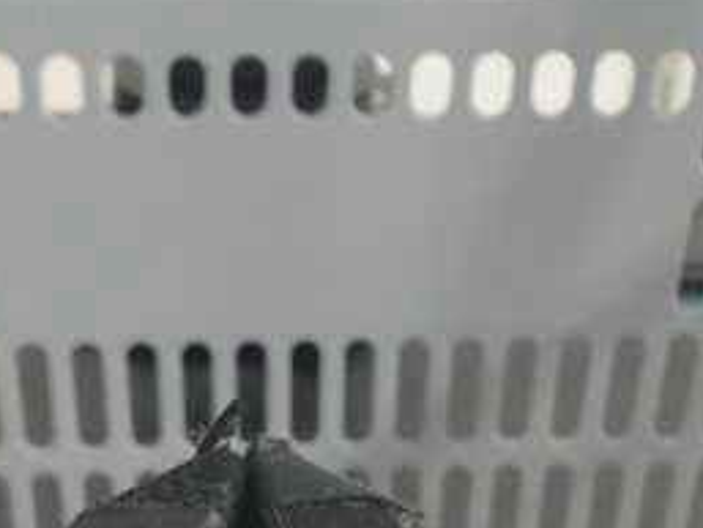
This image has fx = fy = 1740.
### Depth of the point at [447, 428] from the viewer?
50.2 cm

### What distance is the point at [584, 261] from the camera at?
46.8 cm

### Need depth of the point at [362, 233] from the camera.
45.7 cm

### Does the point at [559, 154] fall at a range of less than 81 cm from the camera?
Yes

